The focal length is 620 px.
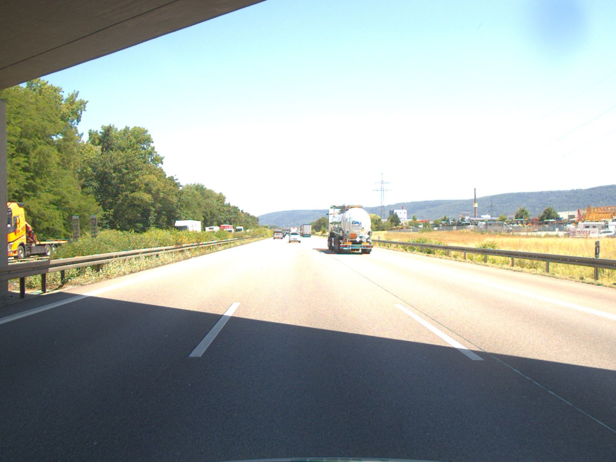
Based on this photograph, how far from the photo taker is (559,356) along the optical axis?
25.8ft

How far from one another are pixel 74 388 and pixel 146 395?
76 centimetres

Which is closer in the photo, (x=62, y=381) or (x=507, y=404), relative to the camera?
(x=507, y=404)

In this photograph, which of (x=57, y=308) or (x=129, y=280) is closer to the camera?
(x=57, y=308)

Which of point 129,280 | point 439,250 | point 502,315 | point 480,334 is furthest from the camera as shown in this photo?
point 439,250

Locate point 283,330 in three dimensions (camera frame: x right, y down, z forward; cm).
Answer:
(-38, 148, 973)

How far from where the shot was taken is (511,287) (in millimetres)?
17897

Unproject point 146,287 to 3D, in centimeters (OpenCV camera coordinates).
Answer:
(-436, 144, 1674)

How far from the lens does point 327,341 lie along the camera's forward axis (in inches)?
343

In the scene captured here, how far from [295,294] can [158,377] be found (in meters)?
8.81

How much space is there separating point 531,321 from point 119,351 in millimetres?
7010

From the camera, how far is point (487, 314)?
462 inches

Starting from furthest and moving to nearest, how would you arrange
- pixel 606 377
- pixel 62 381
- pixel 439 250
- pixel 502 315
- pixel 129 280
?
pixel 439 250
pixel 129 280
pixel 502 315
pixel 606 377
pixel 62 381

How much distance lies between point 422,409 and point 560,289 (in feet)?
43.1

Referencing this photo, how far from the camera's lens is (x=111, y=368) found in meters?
6.80

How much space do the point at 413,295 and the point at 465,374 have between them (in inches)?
333

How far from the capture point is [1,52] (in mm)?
12127

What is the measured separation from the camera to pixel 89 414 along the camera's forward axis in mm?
5184

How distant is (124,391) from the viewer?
587cm

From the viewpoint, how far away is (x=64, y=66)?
1335 centimetres

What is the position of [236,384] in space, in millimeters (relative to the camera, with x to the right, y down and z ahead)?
(-710, 1457, 6225)

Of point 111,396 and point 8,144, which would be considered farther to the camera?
point 8,144

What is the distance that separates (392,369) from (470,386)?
940 mm
